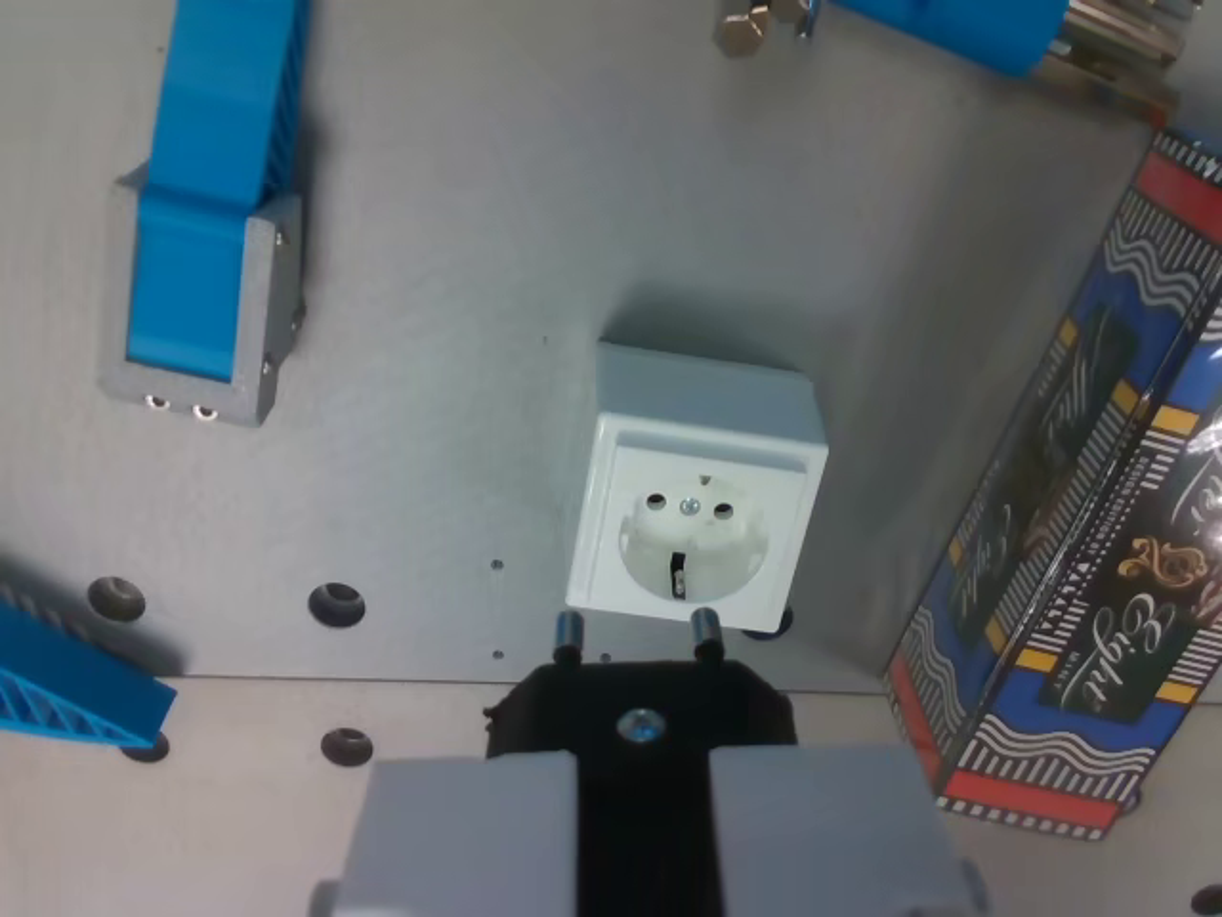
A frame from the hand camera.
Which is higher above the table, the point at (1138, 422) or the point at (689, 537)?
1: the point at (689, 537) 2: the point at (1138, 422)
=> 2: the point at (1138, 422)
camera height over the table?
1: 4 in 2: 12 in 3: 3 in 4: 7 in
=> 2: 12 in
